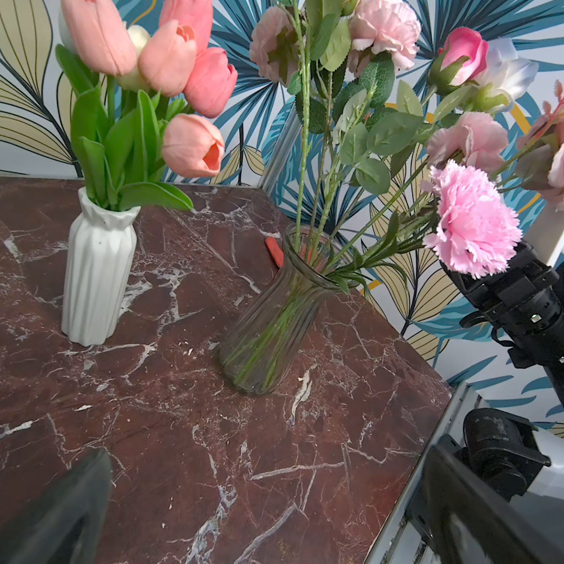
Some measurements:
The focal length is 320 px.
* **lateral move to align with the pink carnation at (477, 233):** right 125 mm
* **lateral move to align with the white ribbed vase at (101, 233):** left 154 mm
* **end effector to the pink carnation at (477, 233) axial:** 115 mm
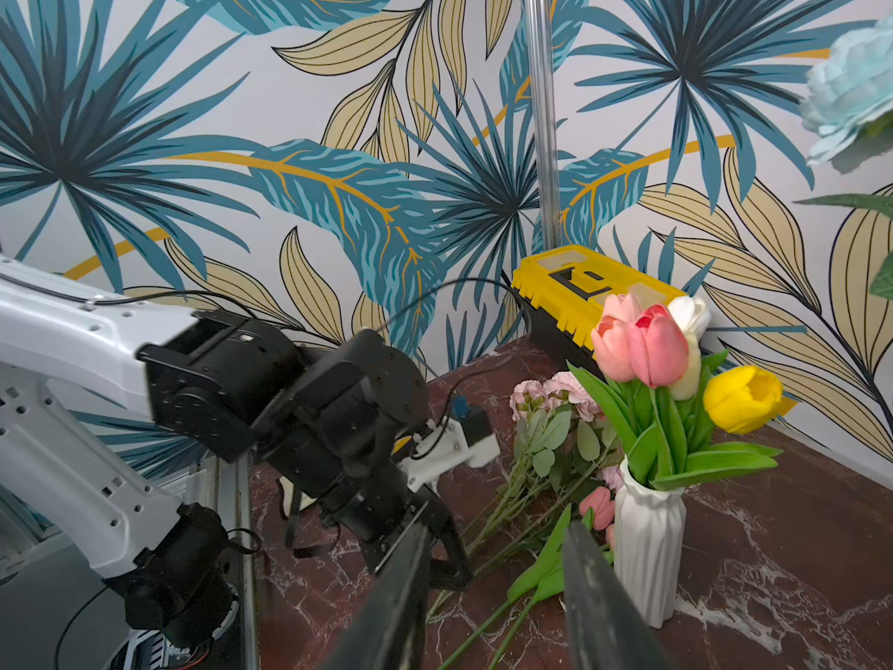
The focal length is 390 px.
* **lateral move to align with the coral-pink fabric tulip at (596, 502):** right 121 mm
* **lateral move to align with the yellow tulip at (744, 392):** right 148 mm
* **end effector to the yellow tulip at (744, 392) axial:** 126 mm
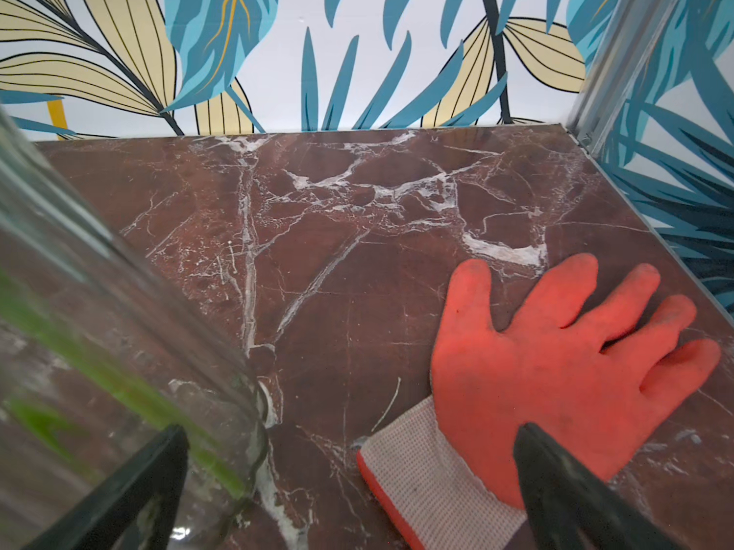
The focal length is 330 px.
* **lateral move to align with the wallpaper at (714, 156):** right 320 mm
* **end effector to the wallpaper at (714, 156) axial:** 235 mm
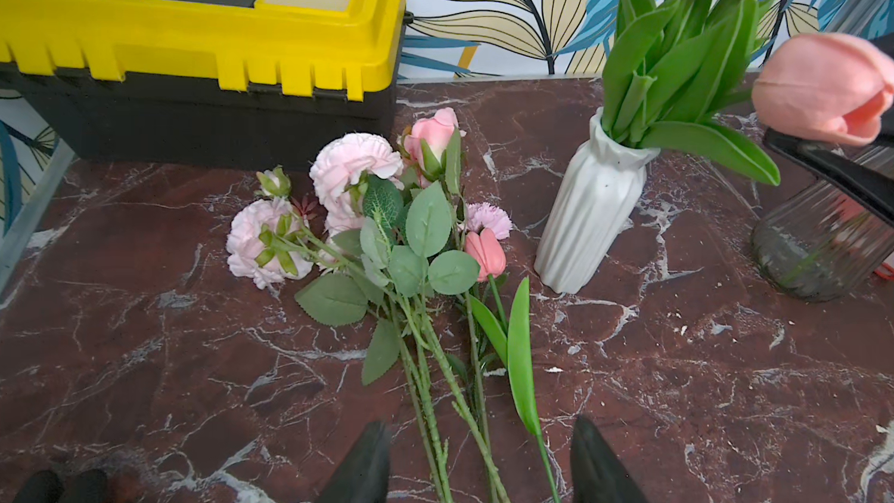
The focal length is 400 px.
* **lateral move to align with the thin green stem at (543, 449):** right 53 mm
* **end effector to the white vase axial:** 208 mm
